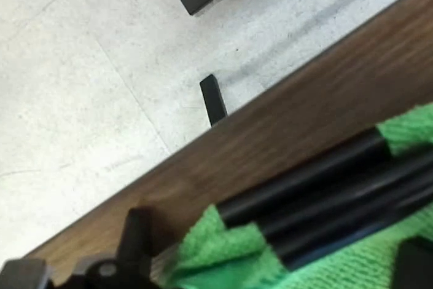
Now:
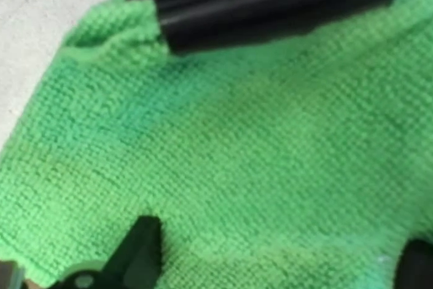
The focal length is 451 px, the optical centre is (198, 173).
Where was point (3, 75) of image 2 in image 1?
[15, 81]
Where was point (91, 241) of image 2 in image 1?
out of view
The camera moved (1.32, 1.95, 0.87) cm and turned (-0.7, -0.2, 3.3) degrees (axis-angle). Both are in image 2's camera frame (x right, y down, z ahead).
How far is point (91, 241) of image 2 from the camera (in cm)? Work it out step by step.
In image 1: out of view, so can't triangulate
Depth by eye ≈ 15.6 cm
